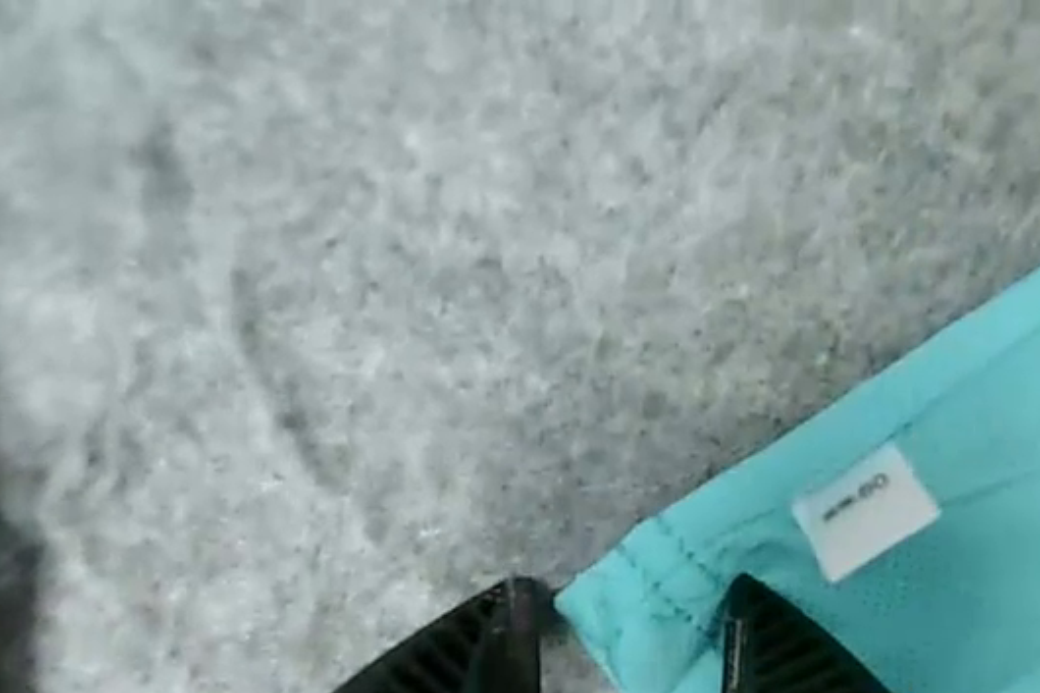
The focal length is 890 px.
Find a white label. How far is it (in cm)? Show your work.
Location: (866, 511)
Edges: (812, 543), (917, 478)
Size in the image = sqrt((917 - 812)^2 + (543 - 478)^2) = 123 px
True size: about 1.6 cm
Distance from the camera = focal length * true size / size in the image = 890 * 1.6 / 123 = 11.6 cm
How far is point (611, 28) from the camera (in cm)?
10.5
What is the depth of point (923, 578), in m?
0.126
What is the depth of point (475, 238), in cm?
11.2
